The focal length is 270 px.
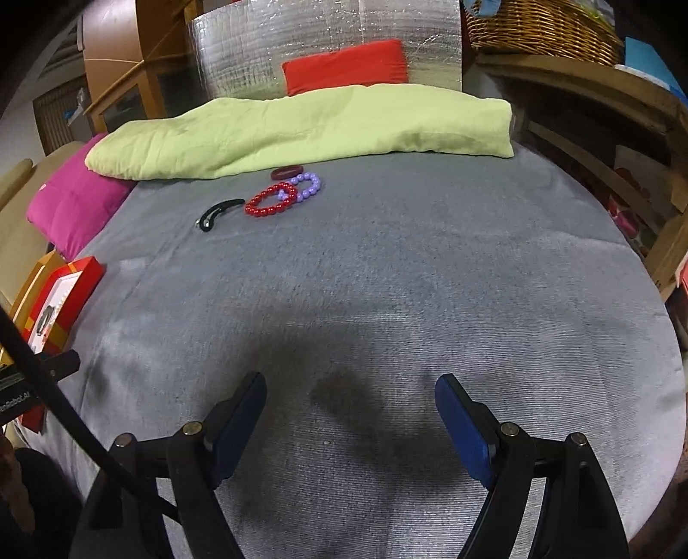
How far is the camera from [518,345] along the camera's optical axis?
5.64 inches

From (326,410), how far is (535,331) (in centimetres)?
14.5

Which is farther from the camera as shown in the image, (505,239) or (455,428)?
(505,239)

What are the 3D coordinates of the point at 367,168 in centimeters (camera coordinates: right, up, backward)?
(2.5, 18.2, -32.5)

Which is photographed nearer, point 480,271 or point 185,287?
point 480,271

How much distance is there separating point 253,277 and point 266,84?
0.958m

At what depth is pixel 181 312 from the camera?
19.2 centimetres

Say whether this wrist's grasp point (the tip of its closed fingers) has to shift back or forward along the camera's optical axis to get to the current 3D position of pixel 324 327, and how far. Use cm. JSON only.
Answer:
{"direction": "forward", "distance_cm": 3.9}

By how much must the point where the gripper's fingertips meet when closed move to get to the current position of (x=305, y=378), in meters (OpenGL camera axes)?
(-0.026, -0.007, -0.018)

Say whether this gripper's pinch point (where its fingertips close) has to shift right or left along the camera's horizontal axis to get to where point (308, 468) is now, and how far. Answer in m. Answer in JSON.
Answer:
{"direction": "left", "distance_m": 0.021}

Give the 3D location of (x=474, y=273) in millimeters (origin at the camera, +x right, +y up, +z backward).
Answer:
(98, 23, -188)

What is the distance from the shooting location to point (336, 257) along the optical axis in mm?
211

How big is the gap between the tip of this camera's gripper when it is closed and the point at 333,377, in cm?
2.0

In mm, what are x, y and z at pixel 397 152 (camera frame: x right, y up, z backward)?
(75, 234, -359)

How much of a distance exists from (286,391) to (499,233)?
22.9 centimetres

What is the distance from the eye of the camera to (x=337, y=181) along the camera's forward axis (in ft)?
1.002

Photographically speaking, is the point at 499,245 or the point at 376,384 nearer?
the point at 376,384

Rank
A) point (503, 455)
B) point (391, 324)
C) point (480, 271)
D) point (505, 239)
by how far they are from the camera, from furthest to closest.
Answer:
1. point (505, 239)
2. point (480, 271)
3. point (391, 324)
4. point (503, 455)

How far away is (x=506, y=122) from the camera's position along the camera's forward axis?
29.5cm

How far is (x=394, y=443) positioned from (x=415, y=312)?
0.277 feet

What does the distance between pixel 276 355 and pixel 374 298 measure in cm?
7.5

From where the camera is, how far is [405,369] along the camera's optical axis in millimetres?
144

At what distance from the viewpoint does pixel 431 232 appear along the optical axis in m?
0.225

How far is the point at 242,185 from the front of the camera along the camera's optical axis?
1.130 feet

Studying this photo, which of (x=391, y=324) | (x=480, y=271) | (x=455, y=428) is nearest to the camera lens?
(x=455, y=428)

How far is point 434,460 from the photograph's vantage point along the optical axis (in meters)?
0.110

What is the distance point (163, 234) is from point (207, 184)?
14.6 cm
